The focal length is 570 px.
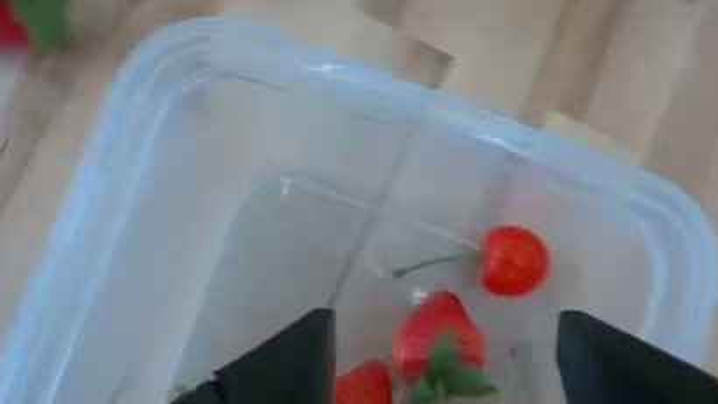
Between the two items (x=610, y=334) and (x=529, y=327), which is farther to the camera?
(x=529, y=327)

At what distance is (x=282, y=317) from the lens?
210 millimetres

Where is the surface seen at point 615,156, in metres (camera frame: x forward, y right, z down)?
(0.224, 0.104, -0.018)

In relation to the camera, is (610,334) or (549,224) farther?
(549,224)

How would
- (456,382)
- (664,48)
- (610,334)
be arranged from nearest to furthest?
(610,334)
(456,382)
(664,48)

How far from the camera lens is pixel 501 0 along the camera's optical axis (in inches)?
9.10

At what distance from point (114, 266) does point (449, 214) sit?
0.125 metres

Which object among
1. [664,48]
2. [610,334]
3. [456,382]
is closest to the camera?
[610,334]

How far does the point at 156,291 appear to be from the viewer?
0.684 ft

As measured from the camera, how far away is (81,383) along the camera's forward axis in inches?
8.01

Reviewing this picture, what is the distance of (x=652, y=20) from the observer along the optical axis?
23.3 centimetres

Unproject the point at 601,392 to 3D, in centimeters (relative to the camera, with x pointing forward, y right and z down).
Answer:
(8.4, 3.8, 3.0)

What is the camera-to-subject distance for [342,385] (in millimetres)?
189

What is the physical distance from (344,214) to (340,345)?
0.049 m

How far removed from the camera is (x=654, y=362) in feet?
0.252

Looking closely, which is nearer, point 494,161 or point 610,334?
point 610,334

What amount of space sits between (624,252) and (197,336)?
0.168 metres

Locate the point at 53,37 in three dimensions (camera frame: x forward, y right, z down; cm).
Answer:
(21.5, -11.0, -5.9)

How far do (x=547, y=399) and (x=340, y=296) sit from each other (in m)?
0.089

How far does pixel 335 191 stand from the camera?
218mm

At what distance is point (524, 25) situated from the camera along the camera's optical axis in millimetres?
230

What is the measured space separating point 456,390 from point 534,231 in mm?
71

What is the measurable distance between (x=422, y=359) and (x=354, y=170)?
0.077 meters
